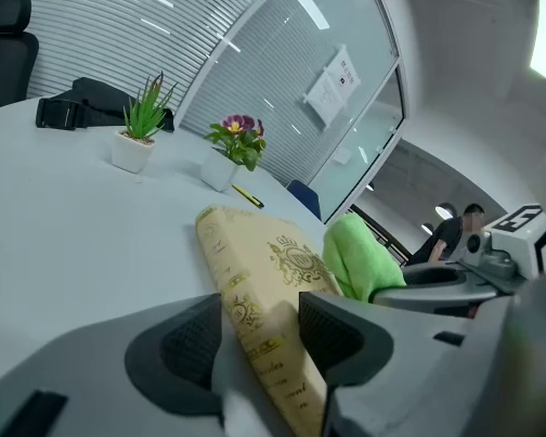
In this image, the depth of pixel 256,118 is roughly 78.4 cm.
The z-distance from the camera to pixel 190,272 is 12.7 cm.
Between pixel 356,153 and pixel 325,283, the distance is 186.5 cm.
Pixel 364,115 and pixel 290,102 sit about 87.6 cm from each other.
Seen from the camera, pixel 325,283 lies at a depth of 16.0 cm.
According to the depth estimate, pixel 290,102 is 81.7 cm from the camera.
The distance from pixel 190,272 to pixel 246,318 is 6.5 cm.
